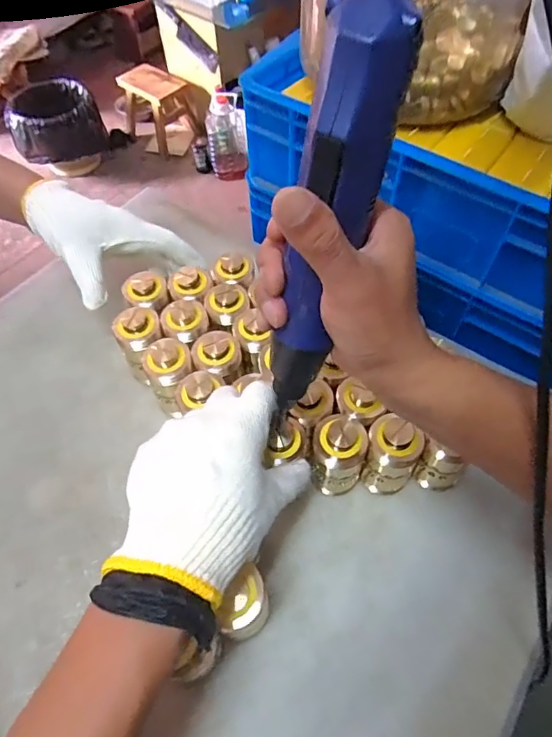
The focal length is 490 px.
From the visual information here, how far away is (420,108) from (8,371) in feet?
1.52

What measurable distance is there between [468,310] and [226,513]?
347 mm

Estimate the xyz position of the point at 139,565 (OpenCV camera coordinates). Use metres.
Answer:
(-0.069, 0.099, 0.250)

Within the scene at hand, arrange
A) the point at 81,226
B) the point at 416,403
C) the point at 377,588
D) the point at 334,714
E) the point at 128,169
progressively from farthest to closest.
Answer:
the point at 128,169, the point at 81,226, the point at 377,588, the point at 334,714, the point at 416,403

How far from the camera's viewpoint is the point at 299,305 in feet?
0.87

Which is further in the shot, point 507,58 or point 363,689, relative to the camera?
point 507,58

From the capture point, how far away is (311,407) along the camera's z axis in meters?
0.38

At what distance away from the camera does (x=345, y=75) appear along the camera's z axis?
0.18 metres

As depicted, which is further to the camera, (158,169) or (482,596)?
(158,169)

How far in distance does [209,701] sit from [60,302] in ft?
1.31

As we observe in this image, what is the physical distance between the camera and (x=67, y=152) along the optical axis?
1945 mm

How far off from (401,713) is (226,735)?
0.388ft

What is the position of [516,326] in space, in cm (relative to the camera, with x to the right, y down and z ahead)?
(23.5, -4.1, 46.5)

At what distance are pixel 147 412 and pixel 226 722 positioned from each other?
0.818ft

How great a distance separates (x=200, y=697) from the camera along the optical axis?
339mm

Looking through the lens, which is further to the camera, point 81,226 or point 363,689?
point 81,226

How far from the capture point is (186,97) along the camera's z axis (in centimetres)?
202.3

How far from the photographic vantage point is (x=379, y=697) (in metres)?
0.34

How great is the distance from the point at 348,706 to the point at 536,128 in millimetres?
476

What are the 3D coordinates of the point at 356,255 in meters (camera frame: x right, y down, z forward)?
(0.037, -0.052, 0.219)

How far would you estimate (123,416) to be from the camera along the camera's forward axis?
0.46 meters

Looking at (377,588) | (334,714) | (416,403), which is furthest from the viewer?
(377,588)

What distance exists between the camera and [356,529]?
395 millimetres
